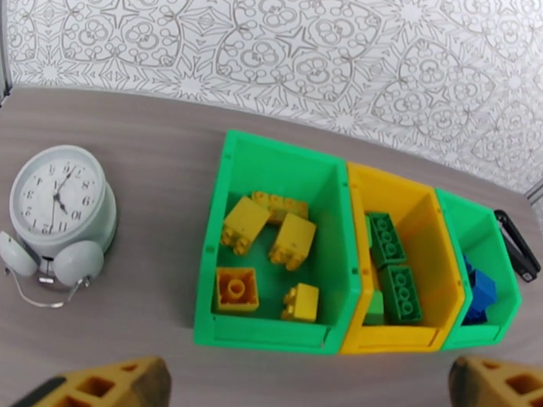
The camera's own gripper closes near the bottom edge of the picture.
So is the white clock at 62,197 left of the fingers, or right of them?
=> left
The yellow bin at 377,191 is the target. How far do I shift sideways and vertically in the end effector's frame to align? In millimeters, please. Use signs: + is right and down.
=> 80, 44
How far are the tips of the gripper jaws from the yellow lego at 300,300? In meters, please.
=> 0.179
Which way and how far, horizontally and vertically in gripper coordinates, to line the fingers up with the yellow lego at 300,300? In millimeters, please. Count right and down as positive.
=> -4, 96
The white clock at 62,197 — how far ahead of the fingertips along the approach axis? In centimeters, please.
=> 14.5
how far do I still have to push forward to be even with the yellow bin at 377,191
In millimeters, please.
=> 265
